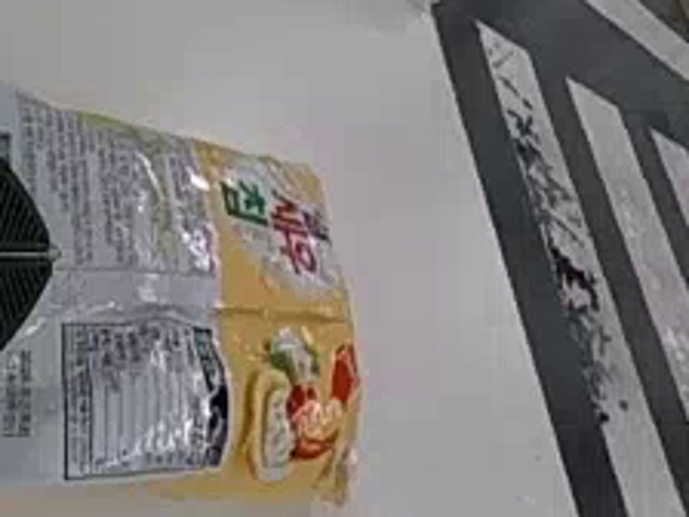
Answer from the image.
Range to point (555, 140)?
2.94 m.
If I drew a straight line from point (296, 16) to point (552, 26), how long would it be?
3.35 m.
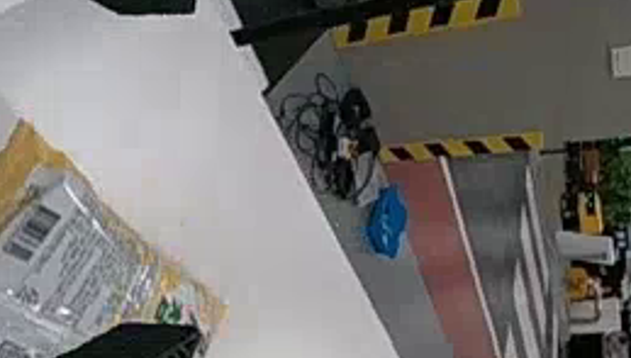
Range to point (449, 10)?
2.03 m.
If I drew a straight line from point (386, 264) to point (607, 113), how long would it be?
1.25 m.
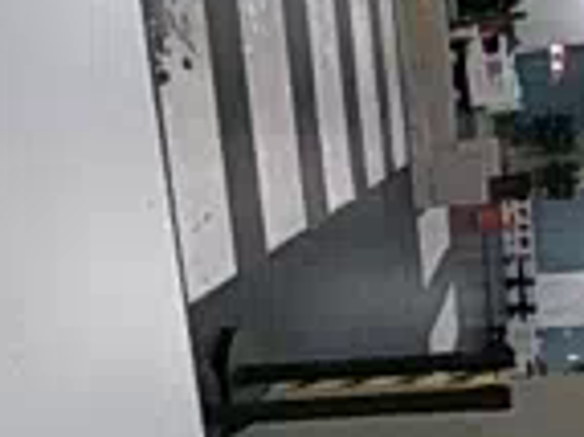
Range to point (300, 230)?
3.70 m.
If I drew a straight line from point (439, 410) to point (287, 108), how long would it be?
1.70 m.
